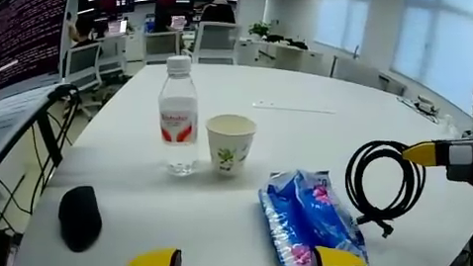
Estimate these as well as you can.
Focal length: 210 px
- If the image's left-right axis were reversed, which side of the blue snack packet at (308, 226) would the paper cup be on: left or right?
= right
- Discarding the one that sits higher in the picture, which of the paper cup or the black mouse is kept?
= the black mouse
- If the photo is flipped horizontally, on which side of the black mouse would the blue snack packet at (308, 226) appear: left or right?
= left
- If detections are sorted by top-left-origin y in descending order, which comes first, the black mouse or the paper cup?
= the black mouse
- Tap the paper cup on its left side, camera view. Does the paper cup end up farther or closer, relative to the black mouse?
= farther
